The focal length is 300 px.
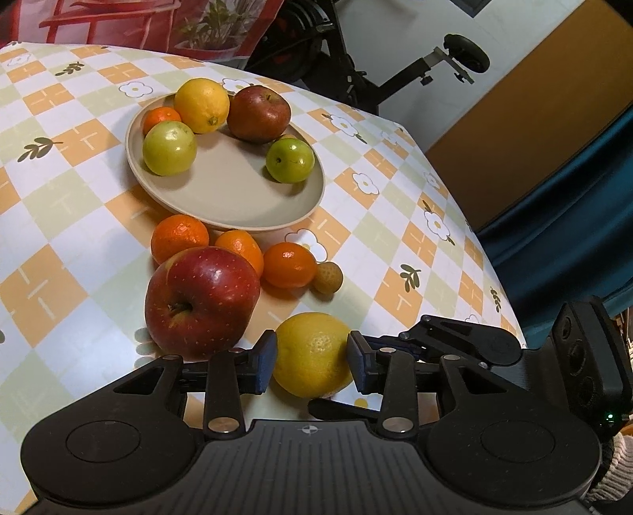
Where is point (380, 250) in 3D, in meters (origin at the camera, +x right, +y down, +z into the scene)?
(0.077, -0.019, 0.322)

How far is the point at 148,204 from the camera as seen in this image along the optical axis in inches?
8.12

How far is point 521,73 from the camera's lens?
0.54m

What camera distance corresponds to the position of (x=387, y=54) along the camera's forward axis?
3.705 feet

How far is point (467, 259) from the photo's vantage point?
1.407 feet

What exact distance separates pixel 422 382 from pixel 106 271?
19.6 cm

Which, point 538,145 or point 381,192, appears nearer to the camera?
point 381,192

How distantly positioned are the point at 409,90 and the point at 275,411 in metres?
1.50

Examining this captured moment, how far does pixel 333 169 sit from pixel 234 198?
15.8 centimetres

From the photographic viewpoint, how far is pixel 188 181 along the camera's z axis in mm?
232

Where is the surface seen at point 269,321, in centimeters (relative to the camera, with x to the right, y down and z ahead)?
(-3.0, 3.9, 21.4)

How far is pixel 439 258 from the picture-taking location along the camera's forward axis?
38.1 cm

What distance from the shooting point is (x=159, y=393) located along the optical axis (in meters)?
0.07

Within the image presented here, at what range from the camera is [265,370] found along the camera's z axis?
111mm

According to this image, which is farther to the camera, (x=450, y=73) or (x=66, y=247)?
(x=450, y=73)

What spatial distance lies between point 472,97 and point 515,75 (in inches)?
23.93

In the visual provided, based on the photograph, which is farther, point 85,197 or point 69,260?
point 85,197

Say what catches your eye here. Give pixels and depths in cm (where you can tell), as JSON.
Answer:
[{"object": "tangerines", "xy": [180, 237], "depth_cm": 17.1}, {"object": "big red apple", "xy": [201, 300], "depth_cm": 13.4}, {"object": "plate", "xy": [237, 226]}, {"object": "checked tablecloth", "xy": [395, 258], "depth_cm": 32.9}]
